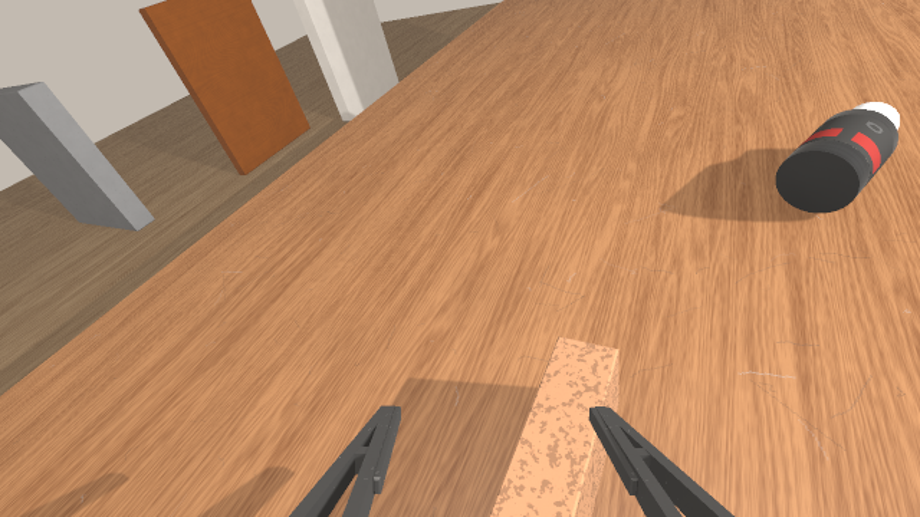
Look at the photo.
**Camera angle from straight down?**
52°

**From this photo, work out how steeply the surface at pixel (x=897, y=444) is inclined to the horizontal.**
0°

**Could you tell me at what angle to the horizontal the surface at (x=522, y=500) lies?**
0°

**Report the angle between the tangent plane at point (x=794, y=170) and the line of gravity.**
0°

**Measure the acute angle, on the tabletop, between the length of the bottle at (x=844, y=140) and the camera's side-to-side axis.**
40°

